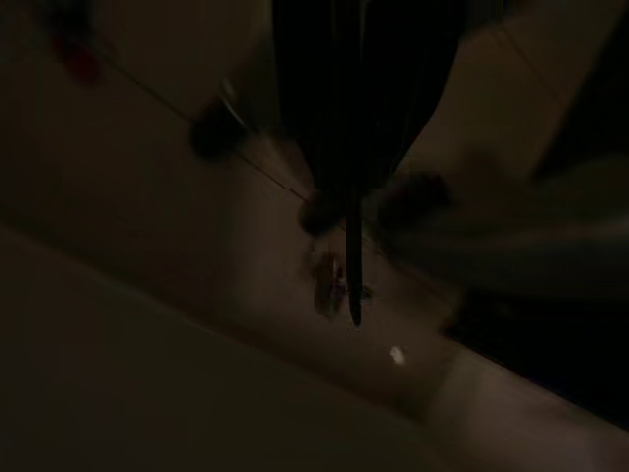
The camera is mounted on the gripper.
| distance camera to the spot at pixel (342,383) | 815 mm |
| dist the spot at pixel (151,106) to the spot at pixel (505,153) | 733 mm |
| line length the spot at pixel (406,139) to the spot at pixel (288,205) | 627 mm |
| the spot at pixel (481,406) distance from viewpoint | 824 mm |
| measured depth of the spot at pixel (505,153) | 868 mm |
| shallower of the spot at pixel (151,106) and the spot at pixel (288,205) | the spot at pixel (151,106) |
